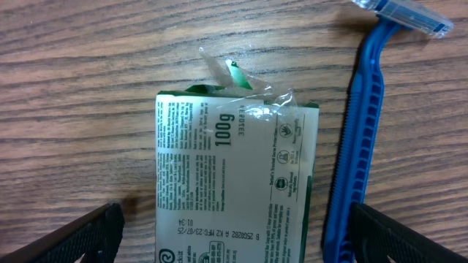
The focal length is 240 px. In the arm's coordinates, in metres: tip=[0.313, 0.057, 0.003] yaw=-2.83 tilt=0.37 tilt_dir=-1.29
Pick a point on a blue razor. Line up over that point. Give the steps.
Blue razor: at (402, 14)
Spot straight below the gripper: (231, 217)
Gap right in the image ≈ 0.069 m
Gap up in the image ≈ 0.083 m
Image right, in the arm's axes = (cos(yaw), sin(yaw)) = (cos(-2.83), sin(-2.83)) = (-0.952, -0.307)
Image up, in the arm's axes = (-sin(yaw), cos(yaw)) = (0.307, -0.952)
Move = gap right * image right + gap up * image up = 0.069 * (-0.952, -0.307) + 0.083 * (0.307, -0.952) = (-0.040, -0.100) m
Target = tip + move = (0.313, 0.057) + (-0.040, -0.100) = (0.273, -0.043) m
Distance to move = sqrt((-0.040)^2 + (-0.100)^2) = 0.108 m
Lined up before the move (within 0.02 m)? 0.108 >= 0.02, so no
